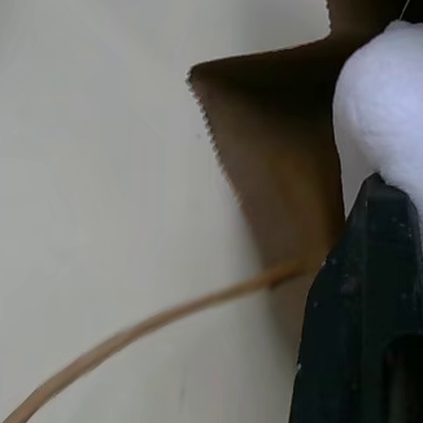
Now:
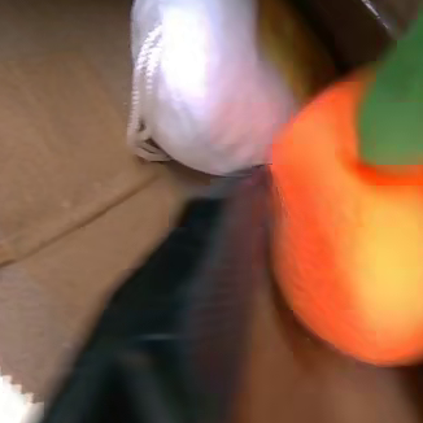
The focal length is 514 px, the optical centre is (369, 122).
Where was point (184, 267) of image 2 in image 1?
on the gripper
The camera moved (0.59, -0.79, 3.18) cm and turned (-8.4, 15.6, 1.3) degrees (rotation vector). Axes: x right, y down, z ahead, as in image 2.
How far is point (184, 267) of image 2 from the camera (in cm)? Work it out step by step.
Same point in image 1: it moves with the camera, so can't triangulate
Depth ≈ 6.9 cm
